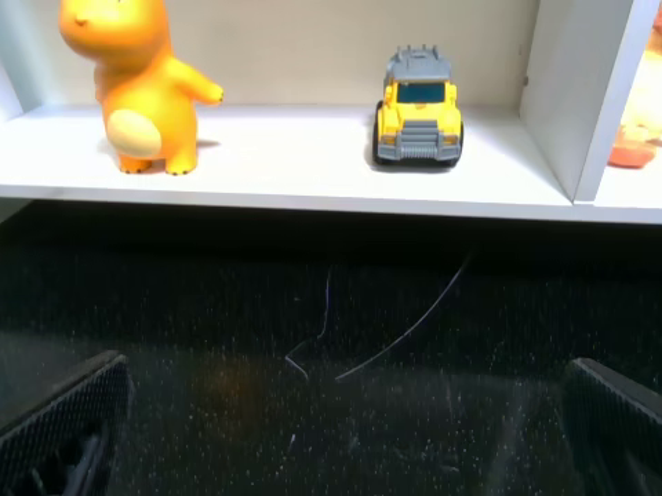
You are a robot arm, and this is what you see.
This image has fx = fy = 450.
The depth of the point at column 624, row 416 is 8 cm.
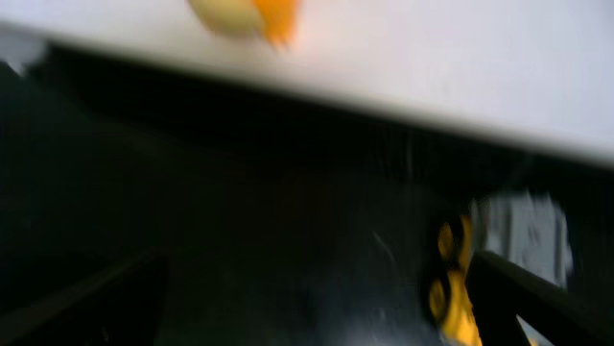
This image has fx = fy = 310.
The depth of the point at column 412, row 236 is 25 cm.
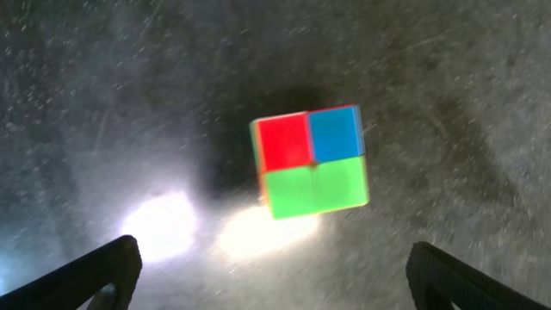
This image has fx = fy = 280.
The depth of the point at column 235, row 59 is 18 cm.
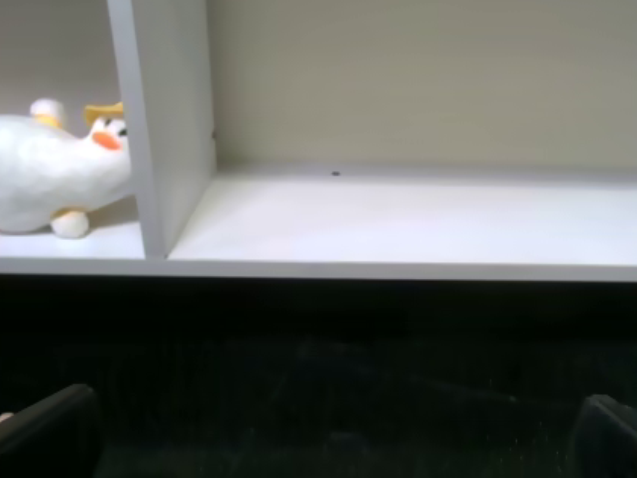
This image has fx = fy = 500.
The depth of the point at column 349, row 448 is 30 cm.
